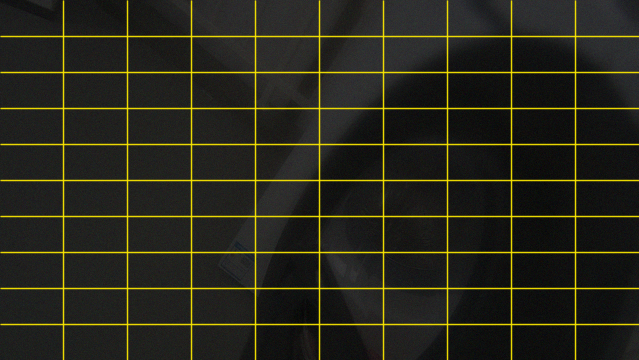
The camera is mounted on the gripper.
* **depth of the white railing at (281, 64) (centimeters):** 135.9
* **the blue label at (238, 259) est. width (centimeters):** 7.4
